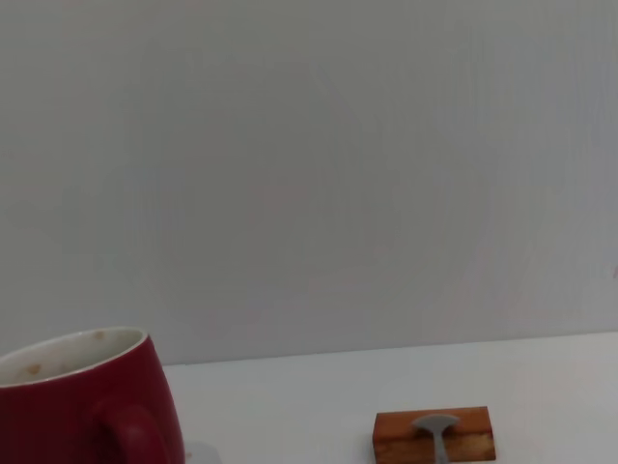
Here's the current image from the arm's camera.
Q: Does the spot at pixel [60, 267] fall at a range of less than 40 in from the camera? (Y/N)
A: Y
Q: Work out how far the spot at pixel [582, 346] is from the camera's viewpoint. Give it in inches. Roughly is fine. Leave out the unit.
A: 18
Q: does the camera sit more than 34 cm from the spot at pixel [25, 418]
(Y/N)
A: N
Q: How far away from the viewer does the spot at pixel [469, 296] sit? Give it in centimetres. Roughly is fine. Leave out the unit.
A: 48
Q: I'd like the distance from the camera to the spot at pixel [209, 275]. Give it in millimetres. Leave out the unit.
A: 494
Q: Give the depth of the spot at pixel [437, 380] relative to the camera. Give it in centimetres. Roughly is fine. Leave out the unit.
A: 42
